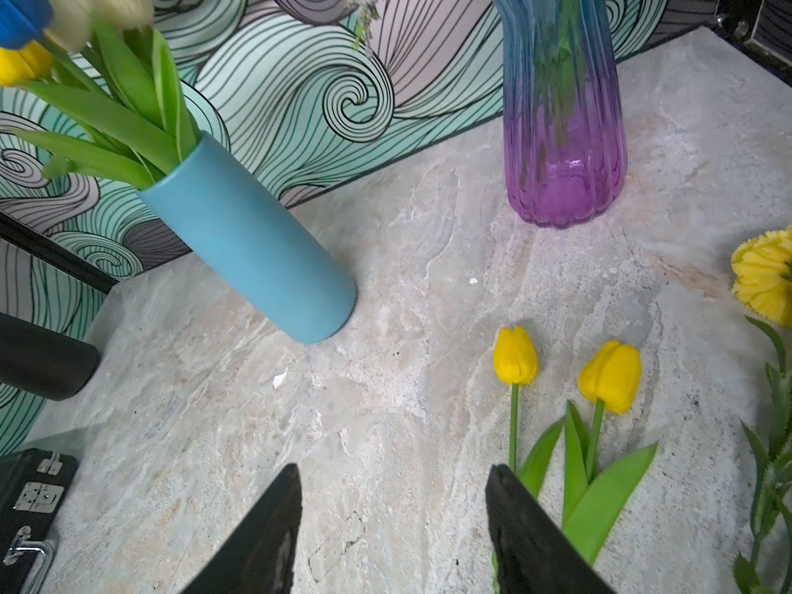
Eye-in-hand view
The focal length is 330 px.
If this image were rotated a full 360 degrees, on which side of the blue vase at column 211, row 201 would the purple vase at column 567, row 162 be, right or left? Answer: Right
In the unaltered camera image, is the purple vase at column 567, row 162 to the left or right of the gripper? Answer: Right
